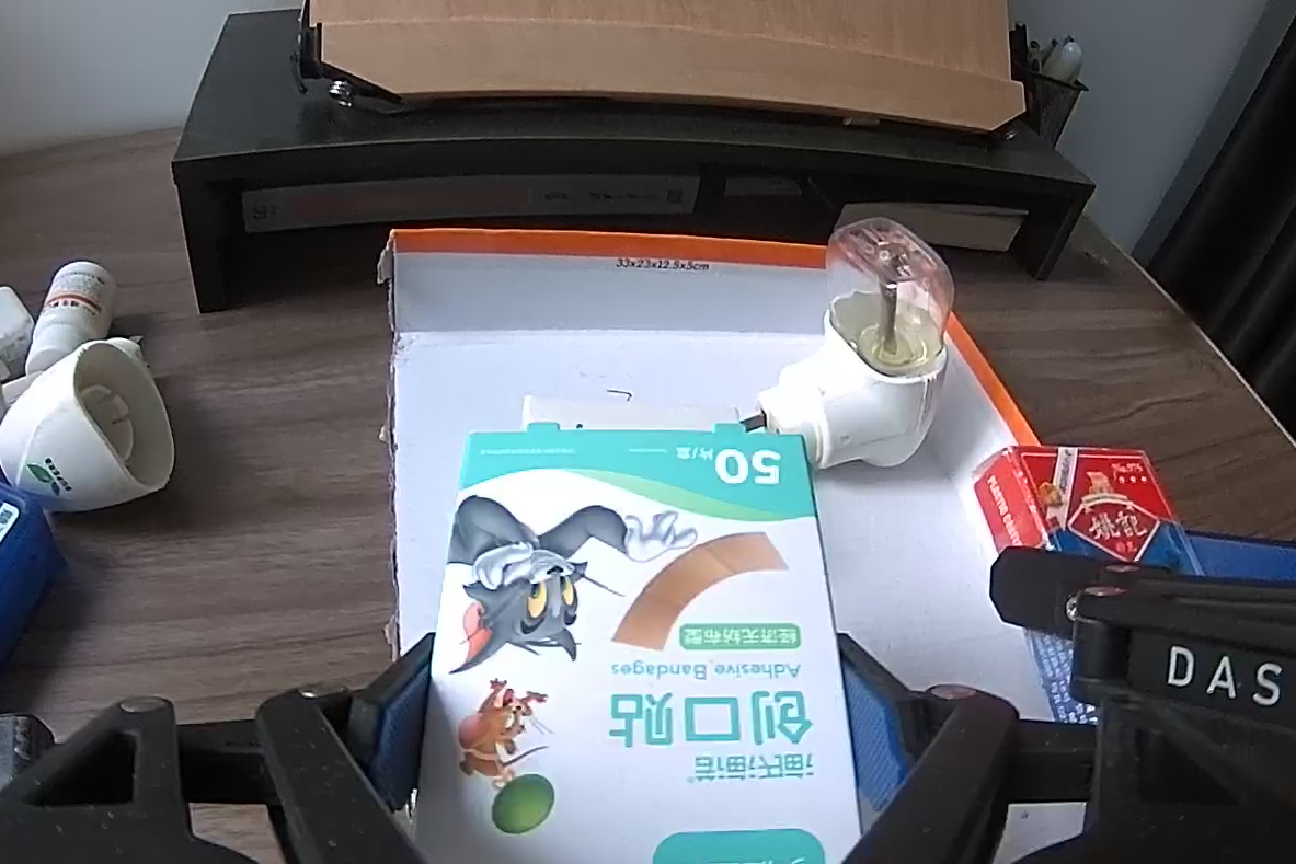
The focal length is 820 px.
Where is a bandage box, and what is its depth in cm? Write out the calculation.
Position in the image: (631, 624)
Edges: (433, 658), (839, 665)
Size in the image = sqrt((839 - 433)**2 + (665 - 658)**2) = 406 px
True size ~ 6.4 cm
Distance = focal length * true size / size in the image = 820 * 6.4 / 406 = 12.9 cm
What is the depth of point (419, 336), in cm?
31.9
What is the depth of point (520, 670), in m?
0.123
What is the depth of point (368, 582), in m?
0.245
